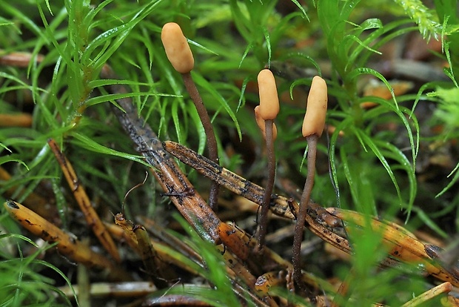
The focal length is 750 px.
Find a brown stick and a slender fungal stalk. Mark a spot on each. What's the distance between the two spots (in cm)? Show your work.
Brown stick: pixel (84, 202), depth ≈ 5.0 cm
Slender fungal stalk: pixel (184, 68), depth ≈ 4.5 cm
Offset in the image plane ≈ 1.1 cm
Depth offset = 5.0 - 4.5 = 0.5 cm
Distance = sqrt(offset in the image plane^2 + depth offset^2) = sqrt(1.1^2 + 0.5^2) = 1.2 cm
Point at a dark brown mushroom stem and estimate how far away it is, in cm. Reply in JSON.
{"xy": [303, 212], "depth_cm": 4.4}
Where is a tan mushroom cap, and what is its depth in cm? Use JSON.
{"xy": [177, 48], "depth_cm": 4.4}
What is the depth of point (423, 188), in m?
0.055
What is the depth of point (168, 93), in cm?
5.2
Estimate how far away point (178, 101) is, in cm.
5.2
